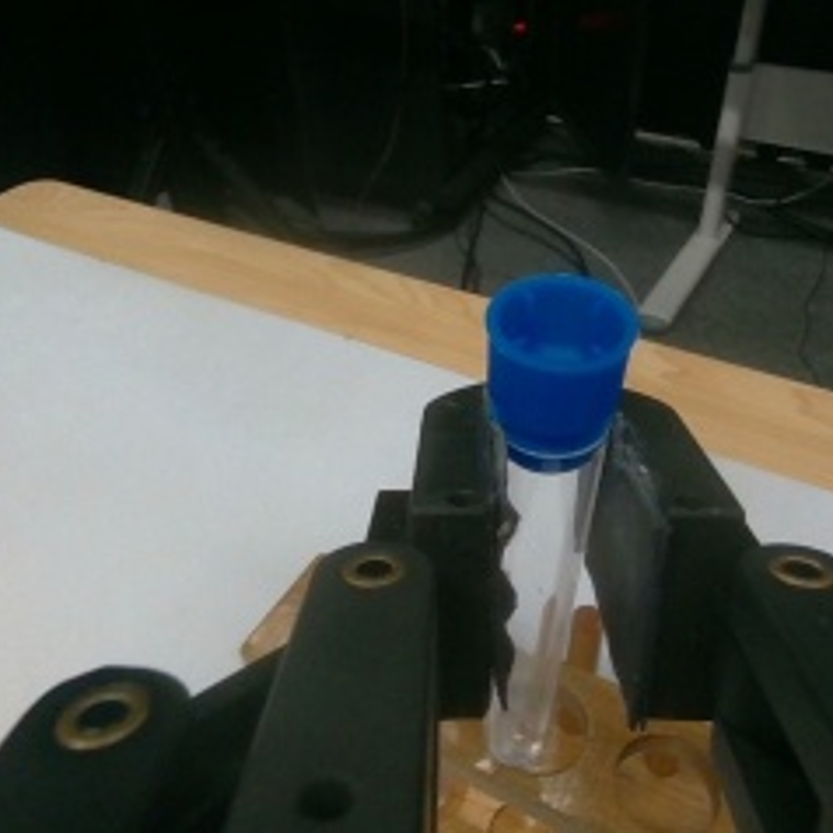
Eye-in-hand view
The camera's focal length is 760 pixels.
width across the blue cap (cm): 1.3
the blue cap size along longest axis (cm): 2.0
